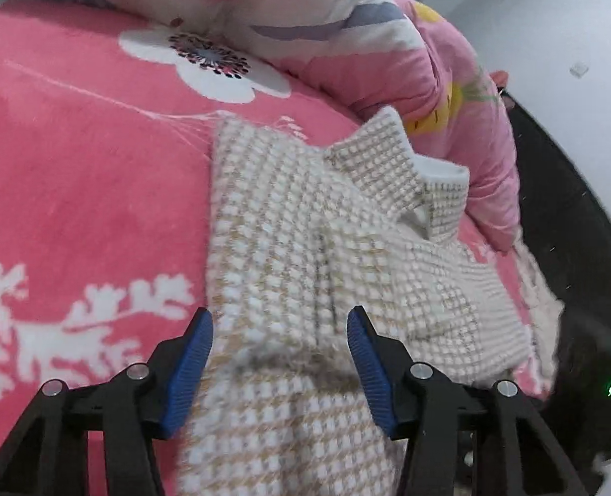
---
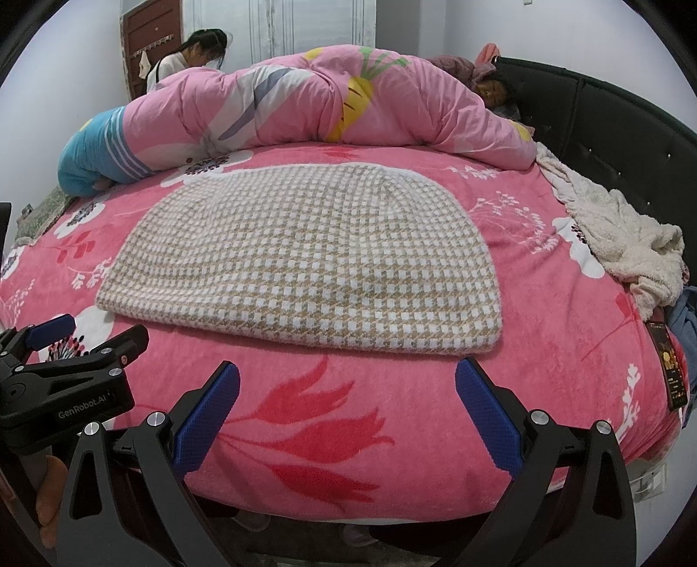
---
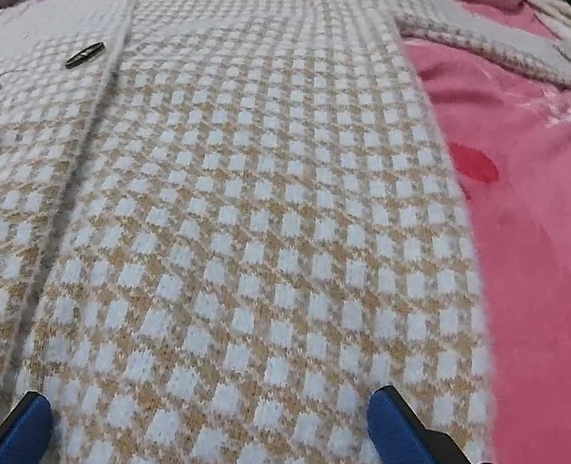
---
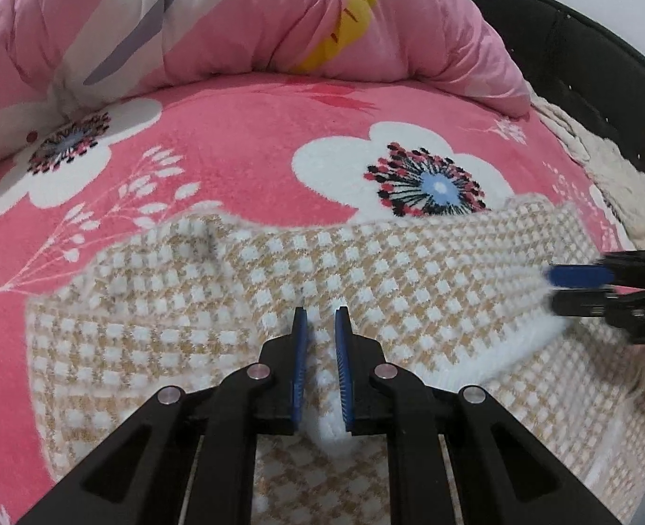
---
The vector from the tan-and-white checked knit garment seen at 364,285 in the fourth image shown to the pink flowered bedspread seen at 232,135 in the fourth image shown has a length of 19.4 cm.
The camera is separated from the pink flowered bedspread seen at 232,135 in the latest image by 23.8 cm.
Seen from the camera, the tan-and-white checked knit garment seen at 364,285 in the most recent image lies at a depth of 13.2 cm.
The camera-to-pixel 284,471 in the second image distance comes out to 15.6 cm.
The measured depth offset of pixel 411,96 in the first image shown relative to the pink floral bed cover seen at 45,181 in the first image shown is 28.7 cm.
